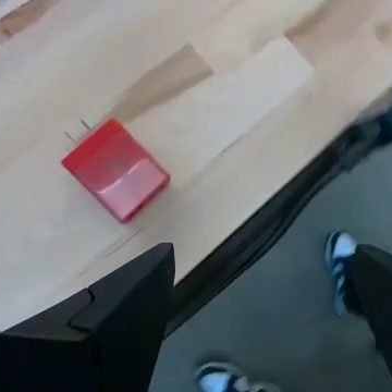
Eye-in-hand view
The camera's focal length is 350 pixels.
How far should I advance the hand so its fingertips are level with the red block near column 114, row 170?
12.1 cm
Where is the red block near column 114, row 170 left-right relative to the gripper fingers, and how far?
left by 8.4 cm
